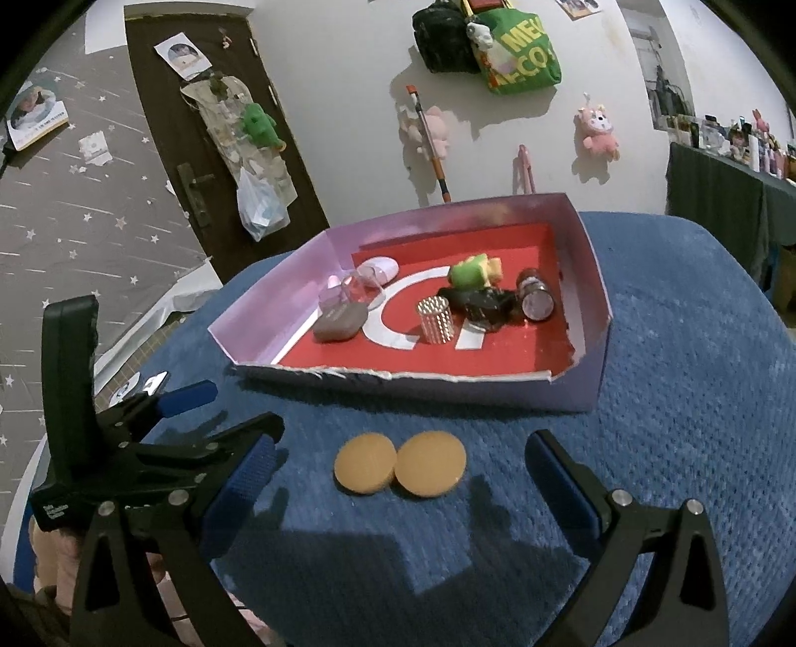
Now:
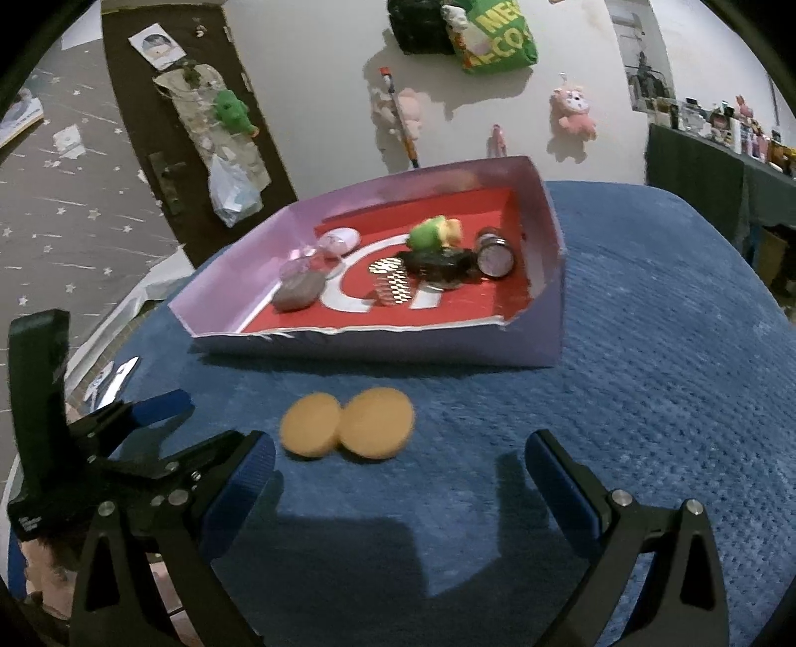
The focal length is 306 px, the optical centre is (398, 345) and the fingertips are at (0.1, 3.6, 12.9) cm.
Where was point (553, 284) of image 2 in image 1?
[599, 346]
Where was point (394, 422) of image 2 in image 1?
[447, 464]
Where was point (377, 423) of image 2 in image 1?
[432, 466]
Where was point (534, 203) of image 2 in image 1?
[569, 240]
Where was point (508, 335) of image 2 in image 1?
[555, 388]
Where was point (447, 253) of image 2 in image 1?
[490, 293]
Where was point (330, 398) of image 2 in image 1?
[383, 439]
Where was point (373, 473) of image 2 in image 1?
[424, 508]
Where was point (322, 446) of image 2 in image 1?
[377, 484]
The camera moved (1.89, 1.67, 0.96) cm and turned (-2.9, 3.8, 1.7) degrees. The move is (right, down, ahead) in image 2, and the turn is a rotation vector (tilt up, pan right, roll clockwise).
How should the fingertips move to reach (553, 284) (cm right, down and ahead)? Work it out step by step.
Same point in image 1: (599, 346)
Lens distortion: too large to triangulate
Depth ≈ 11.5 cm
Right of the camera ≈ 6.5 cm
Down from the camera ≈ -2.5 cm
From the fingertips = (right, down, depth) - fingertips = (6.5, -2.5, 11.5) - (0.1, 3.6, 12.9) = (6.4, -6.1, -1.4) cm
Between the fingers? no
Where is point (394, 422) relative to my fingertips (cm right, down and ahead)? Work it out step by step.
Same point in image 1: (447, 464)
Lens distortion: too large to triangulate
Depth ≈ 13.7 cm
Right of the camera = (x - centre x) · depth / focal length = (394 - 398) · 13.7 / 306 = -0.2 cm
Down from the camera = (y - centre y) · depth / focal length = (422 - 345) · 13.7 / 306 = 3.4 cm
From the fingertips = (right, down, depth) - fingertips = (-0.2, 3.4, 13.7) - (0.1, 3.6, 12.9) = (-0.3, -0.2, 0.8) cm
Between the fingers? maybe
